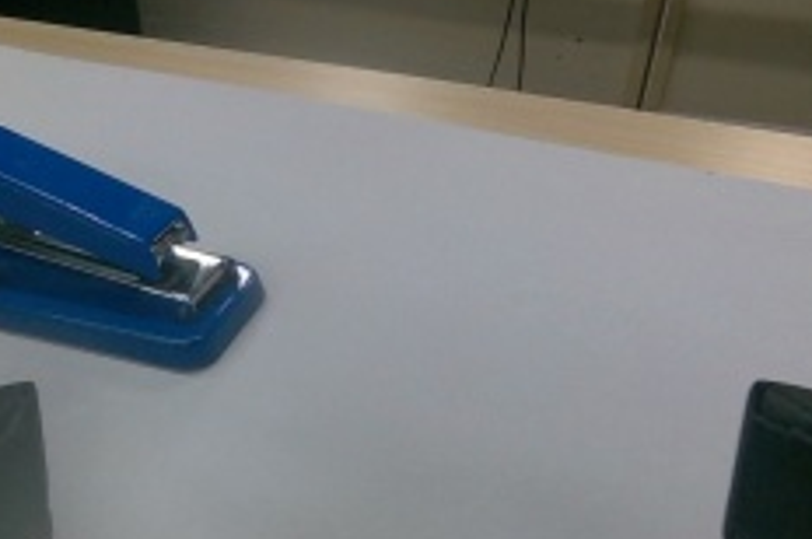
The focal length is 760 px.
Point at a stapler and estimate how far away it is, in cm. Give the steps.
Pixel: (54, 253)
Edges: (41, 334), (83, 164)
Apparent size = √((83 - 41)² + (334 - 164)²) = 175 px
Physical size ≈ 5.7 cm
Distance = focal length · physical size / apparent size = 760 · 5.7 / 175 = 24.8 cm
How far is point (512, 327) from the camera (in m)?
0.248
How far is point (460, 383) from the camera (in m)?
0.229
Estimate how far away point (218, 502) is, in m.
0.200
